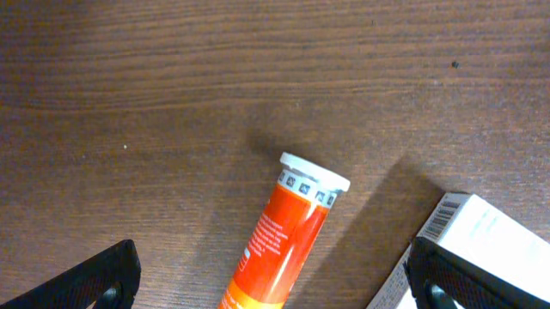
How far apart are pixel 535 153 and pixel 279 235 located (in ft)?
0.459

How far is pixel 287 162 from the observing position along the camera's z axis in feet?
0.411

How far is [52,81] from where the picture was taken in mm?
173

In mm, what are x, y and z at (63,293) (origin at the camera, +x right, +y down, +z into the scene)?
(-48, 32, 63)

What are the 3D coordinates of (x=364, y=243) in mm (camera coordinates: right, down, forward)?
(47, 47, 148)

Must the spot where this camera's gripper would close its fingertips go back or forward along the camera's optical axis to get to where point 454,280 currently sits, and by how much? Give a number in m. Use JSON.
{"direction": "back", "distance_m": 0.024}

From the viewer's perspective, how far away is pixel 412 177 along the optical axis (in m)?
0.148

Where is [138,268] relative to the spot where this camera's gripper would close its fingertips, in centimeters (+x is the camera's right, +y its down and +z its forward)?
(-4.7, 0.6, 0.2)

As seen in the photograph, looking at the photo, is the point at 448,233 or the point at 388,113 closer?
the point at 448,233

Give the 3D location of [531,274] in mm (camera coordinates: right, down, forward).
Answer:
(107, 50, 116)

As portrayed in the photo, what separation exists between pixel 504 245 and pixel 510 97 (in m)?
0.080

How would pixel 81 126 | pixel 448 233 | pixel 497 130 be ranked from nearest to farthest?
pixel 448 233
pixel 497 130
pixel 81 126

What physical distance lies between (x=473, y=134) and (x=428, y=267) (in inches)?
3.86

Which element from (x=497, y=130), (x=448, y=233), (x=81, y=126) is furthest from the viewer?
(x=81, y=126)

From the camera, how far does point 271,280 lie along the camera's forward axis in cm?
12.2

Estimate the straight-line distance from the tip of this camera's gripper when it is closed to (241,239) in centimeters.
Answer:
6.3

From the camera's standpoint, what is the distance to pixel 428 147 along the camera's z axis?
14.9cm

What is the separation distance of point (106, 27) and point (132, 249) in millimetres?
149

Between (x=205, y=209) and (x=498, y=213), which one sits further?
(x=205, y=209)

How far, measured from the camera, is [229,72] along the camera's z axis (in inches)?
6.38

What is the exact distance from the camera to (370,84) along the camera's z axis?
15.4 cm

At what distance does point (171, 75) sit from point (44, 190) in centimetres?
10.5

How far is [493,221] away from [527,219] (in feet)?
0.142

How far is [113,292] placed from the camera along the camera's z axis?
0.081 m

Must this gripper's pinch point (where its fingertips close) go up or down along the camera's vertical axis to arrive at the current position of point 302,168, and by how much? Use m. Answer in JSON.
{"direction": "up", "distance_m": 0.028}

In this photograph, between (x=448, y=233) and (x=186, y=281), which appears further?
(x=186, y=281)

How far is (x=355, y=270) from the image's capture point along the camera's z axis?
0.147 m
